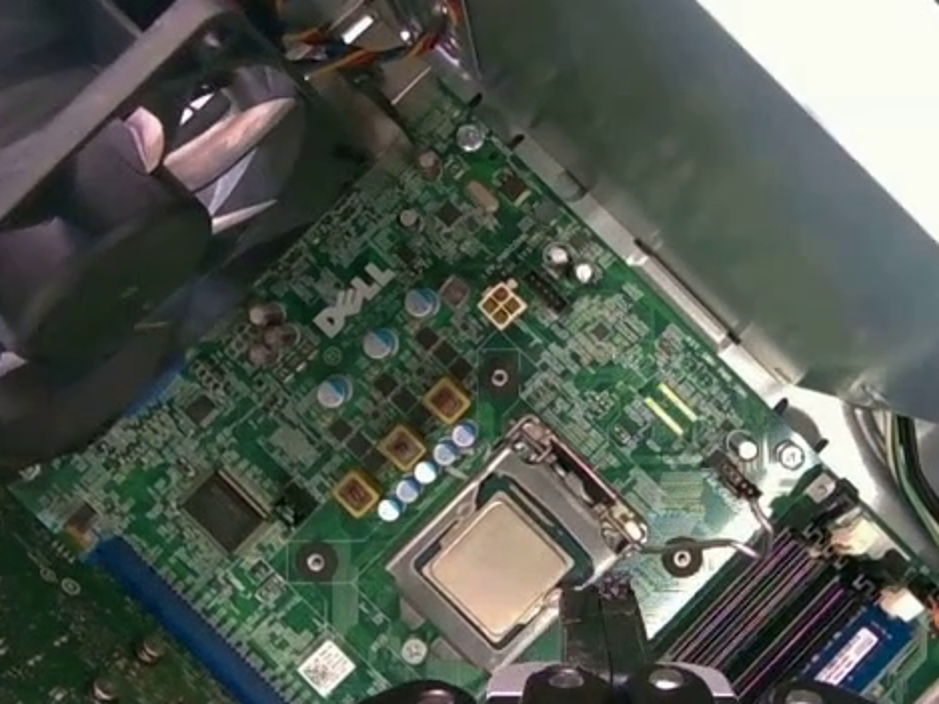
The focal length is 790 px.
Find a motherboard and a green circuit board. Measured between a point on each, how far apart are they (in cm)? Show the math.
Motherboard: at (455, 419), depth ≈ 22.4 cm
Green circuit board: at (575, 347), depth ≈ 23.3 cm
Difference across the image ≈ 3.9 cm
Depth difference = 23.3 - 22.4 = 0.9 cm
Distance = √(difference across the image² + depth difference²) = √(3.9² + 0.9²) = 4.0 cm
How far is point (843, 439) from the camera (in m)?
0.244
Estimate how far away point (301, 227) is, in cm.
17.9
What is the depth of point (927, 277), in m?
0.102
